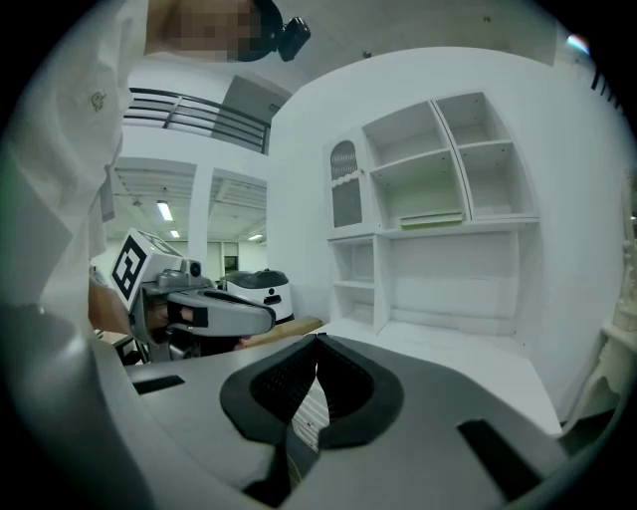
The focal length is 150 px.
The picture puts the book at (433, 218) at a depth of 0.478 m.
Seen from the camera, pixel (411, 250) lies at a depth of 0.762 m.
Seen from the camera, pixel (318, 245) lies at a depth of 1.278 m.
